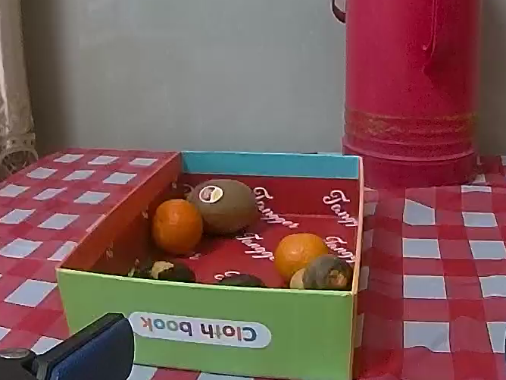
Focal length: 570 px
Input: Which direction, left or right, in the image should the kiwi near [227, 205] be carried to place it onto the sticker near [147, 325]?
Output: left
Input: After mirroring the image horizontally, which of the two has the larger x coordinate, the sticker near [147, 325] or the kiwi near [227, 205]?
Output: the sticker
